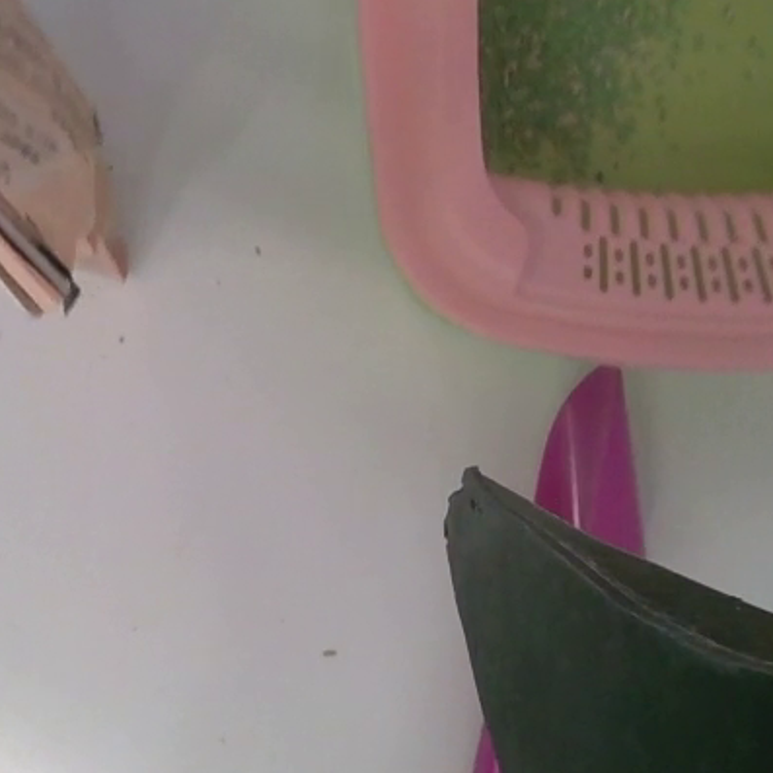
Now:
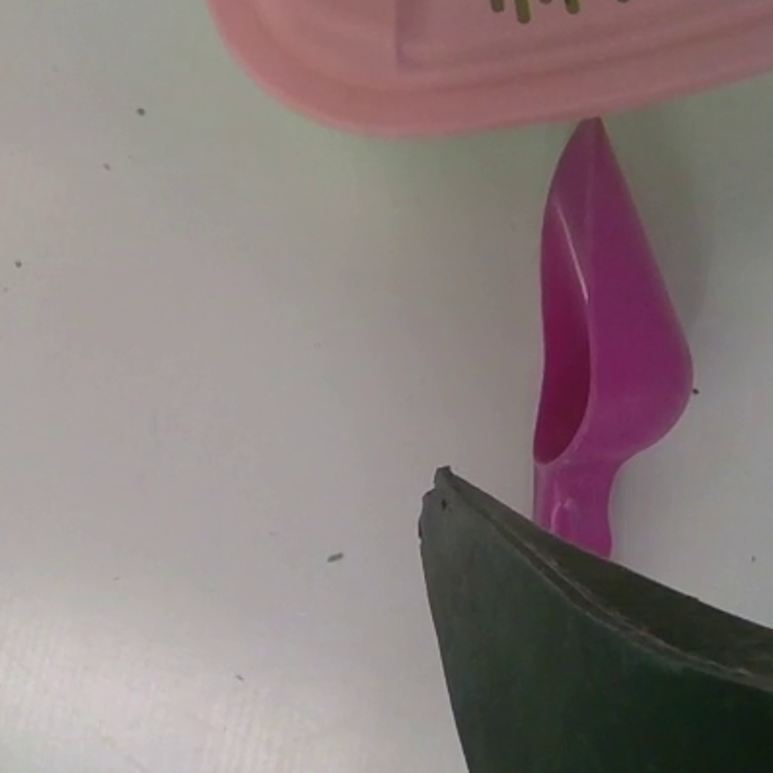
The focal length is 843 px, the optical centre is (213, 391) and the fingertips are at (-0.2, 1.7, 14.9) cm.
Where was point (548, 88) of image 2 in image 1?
[608, 340]
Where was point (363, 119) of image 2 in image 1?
[484, 324]
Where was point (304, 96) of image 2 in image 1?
[437, 293]
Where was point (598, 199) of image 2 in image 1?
[612, 425]
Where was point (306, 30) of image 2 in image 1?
[456, 249]
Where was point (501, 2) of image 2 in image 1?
[590, 273]
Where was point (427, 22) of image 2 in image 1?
[538, 271]
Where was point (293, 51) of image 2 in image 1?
[438, 259]
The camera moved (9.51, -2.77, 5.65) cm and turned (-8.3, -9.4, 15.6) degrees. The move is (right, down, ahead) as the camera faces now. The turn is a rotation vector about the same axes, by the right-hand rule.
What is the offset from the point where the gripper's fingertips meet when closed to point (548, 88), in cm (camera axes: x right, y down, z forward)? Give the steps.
Same point in image 1: (608, 340)
Lens distortion: small
Corrected for the turn = (608, 340) rotated by (8.3, 9.4, -15.6) degrees = (756, 66)
Parallax in x = 756 - 548 = 208 px
Pixels from centre = 756 - 213 = 543 px
Depth = (focal length * move right - pixels from centre * move ahead) / parallax = (843 * 9.51 - 543 * 5.65) / 208 = (8016.93 - 3067.95) / 208 = 4948.98 / 208 = 23.8 cm
Right of the camera = (x - centre x) * depth / focal length = (548 - 213) * 23.8 / 843 = 9.5 cm
Down from the camera = (y - centre y) * depth / focal length = (88 - 391) * 23.8 / 843 = -8.6 cm
Offset = (right, down, depth) - fingertips = (9.5, -8.6, 23.8) - (-0.2, 1.7, 14.9) = (9.7, -10.3, 8.9) cm
Is that point where the fingertips would close? no
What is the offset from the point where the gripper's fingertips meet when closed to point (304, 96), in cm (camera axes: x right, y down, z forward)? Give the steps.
Same point in image 1: (437, 293)
Lens distortion: small
Corrected for the turn = (437, 293) rotated by (8.3, 9.4, -15.6) degrees = (546, 75)
Parallax in x = 546 - 304 = 242 px
Pixels from centre = 546 - 213 = 333 px
Depth = (focal length * move right - pixels from centre * move ahead) / parallax = (843 * 9.51 - 333 * 5.65) / 242 = (8016.93 - 1881.45) / 242 = 6135.48 / 242 = 25.4 cm
Right of the camera = (x - centre x) * depth / focal length = (304 - 213) * 25.4 / 843 = 2.7 cm
Down from the camera = (y - centre y) * depth / focal length = (96 - 391) * 25.4 / 843 = -8.9 cm
Offset = (right, down, depth) - fingertips = (2.7, -8.9, 25.4) - (-0.2, 1.7, 14.9) = (2.9, -10.6, 10.5) cm
Is that point where the fingertips would close? no
